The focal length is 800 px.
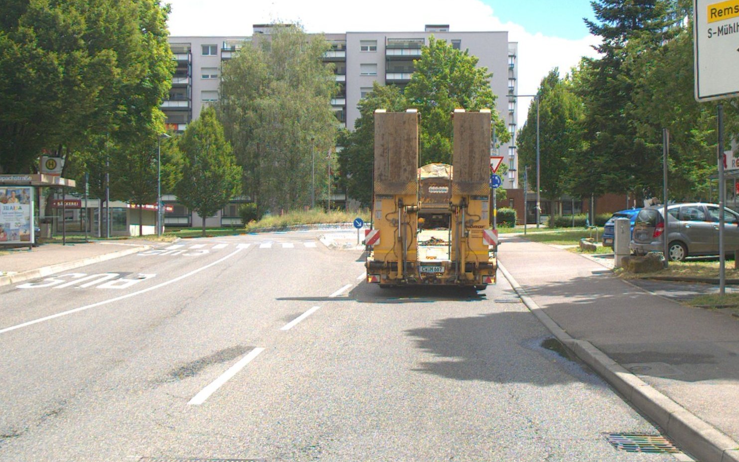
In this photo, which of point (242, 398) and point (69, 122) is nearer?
point (242, 398)

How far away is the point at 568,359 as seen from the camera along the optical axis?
355 inches

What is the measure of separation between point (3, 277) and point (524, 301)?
1061cm

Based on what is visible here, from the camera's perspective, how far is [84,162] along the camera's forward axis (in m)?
44.4

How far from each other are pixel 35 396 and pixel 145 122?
3055cm

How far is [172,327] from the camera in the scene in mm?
10988

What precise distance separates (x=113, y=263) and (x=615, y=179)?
22225 millimetres

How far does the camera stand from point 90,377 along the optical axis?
25.3ft

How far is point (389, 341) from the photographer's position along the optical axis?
10390mm

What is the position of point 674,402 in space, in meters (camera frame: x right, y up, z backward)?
(2.39, -1.29, -6.24)

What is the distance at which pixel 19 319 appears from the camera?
11827 millimetres

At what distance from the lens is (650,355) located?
831cm

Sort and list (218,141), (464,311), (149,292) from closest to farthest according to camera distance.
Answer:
(464,311)
(149,292)
(218,141)

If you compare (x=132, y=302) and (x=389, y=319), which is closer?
(x=389, y=319)

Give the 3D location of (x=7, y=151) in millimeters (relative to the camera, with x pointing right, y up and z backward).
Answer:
(-13545, 2856, -30730)

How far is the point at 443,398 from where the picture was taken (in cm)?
690

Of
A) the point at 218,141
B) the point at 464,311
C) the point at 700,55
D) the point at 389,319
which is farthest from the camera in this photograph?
the point at 218,141

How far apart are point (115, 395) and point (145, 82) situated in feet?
99.7

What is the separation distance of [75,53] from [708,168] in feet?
93.1

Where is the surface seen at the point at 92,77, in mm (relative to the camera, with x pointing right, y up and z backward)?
(-9893, 5246, -29212)

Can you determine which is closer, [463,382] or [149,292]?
[463,382]

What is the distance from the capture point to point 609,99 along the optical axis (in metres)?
37.8

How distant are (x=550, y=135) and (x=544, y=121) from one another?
921mm
